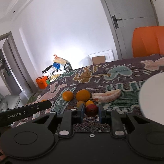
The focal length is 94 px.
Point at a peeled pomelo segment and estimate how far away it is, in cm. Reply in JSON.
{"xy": [106, 95], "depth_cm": 25.1}
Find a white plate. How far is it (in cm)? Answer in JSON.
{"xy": [156, 90], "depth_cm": 19.6}
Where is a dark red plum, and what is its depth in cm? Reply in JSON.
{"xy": [91, 110], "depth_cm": 11.9}
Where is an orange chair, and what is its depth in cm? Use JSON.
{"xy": [158, 41], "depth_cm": 54.7}
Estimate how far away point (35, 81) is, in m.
2.46
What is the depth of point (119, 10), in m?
1.15
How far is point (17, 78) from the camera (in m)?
2.43
